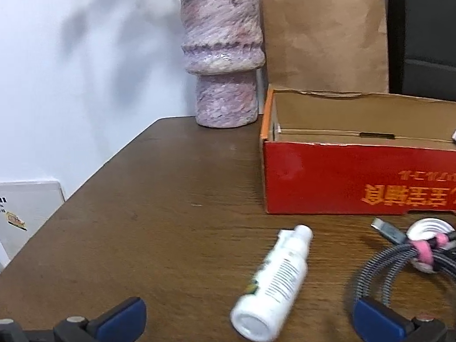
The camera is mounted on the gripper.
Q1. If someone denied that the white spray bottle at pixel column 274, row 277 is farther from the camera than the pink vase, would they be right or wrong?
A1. right

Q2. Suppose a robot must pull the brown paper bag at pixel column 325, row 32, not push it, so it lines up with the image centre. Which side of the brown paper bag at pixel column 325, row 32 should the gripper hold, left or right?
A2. left

